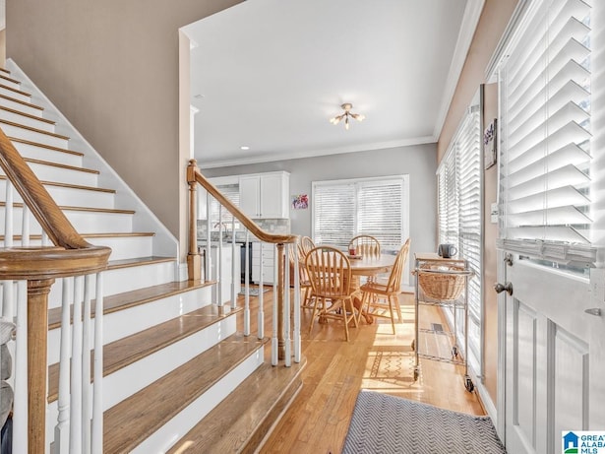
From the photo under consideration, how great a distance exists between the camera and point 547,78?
1002mm

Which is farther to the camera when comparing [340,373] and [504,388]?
[340,373]

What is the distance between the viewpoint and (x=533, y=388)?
44.5 inches

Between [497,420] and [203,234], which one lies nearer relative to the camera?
[497,420]

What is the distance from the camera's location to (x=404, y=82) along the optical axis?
3011mm

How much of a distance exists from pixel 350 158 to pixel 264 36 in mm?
3321

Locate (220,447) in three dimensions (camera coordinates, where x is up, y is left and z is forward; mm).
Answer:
(-960, 354, 1302)

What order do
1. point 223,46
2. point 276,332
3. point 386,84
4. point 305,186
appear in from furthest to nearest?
point 305,186
point 386,84
point 223,46
point 276,332

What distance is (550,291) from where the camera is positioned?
1.00 metres

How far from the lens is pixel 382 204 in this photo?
519 centimetres

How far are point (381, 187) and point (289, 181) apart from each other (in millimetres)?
1808

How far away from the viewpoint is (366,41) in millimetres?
2378

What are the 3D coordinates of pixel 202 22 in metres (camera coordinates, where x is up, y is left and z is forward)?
(1.54, 0.75, 2.25)

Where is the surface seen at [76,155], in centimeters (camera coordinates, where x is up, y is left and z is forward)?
(61, 193, 257)

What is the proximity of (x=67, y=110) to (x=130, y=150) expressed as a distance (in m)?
0.93

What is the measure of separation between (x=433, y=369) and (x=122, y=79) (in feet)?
11.5

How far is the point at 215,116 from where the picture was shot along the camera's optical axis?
13.3ft

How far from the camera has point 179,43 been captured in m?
2.30

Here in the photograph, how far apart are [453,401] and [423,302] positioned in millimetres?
700

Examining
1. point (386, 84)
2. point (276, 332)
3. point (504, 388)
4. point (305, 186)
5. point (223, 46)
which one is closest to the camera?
point (504, 388)

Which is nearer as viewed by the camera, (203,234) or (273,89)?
(273,89)

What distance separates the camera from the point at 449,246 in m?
2.42

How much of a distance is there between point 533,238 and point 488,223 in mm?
735
